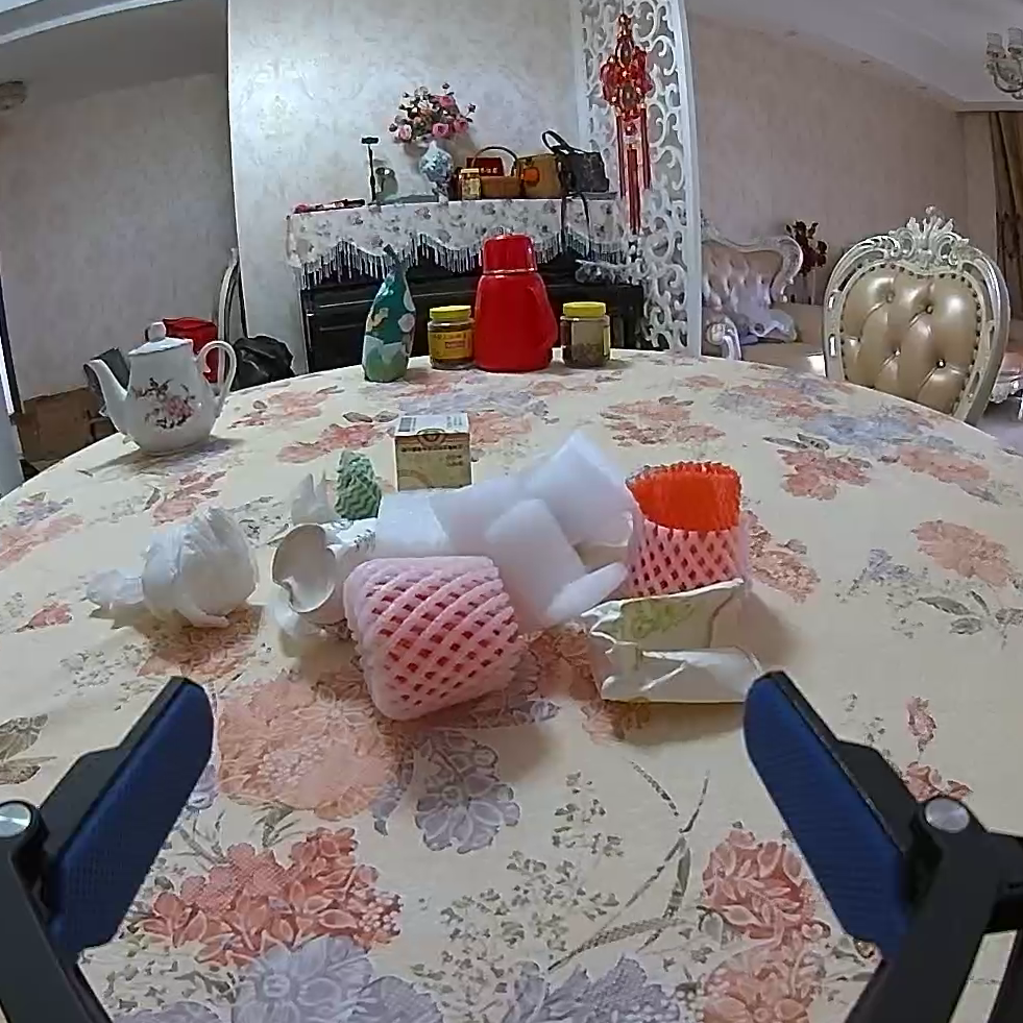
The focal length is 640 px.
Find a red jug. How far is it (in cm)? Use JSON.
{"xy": [513, 308], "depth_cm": 107.0}
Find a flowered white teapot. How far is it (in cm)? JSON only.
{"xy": [166, 407], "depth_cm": 74.0}
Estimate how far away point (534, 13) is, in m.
2.704
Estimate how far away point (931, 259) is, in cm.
115.1
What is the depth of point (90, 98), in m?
2.913
